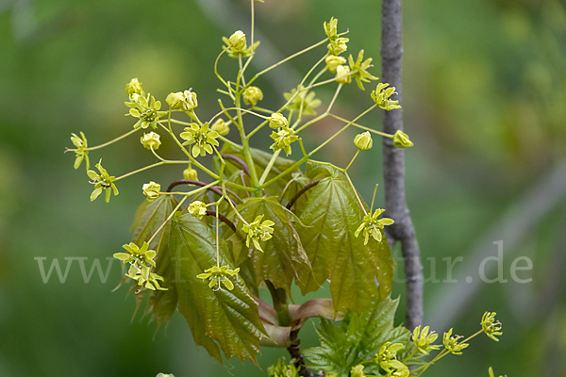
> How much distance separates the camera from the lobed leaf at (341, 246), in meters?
0.179 metres
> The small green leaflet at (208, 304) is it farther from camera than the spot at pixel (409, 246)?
nope
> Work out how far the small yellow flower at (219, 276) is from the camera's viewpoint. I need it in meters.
0.164 metres
